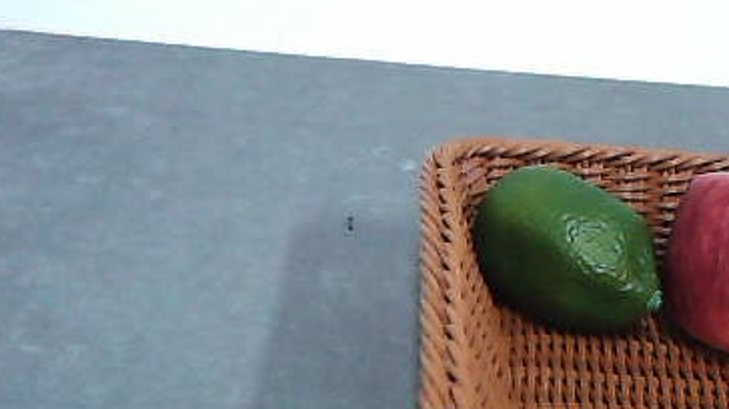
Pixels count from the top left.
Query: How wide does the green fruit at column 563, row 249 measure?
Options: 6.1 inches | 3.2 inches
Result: 3.2 inches
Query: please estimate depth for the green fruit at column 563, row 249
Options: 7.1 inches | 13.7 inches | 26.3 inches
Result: 13.7 inches
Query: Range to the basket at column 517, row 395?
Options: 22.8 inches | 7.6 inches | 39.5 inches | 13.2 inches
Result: 13.2 inches
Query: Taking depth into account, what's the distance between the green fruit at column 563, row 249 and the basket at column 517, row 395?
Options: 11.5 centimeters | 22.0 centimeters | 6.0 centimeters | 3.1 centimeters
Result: 6.0 centimeters
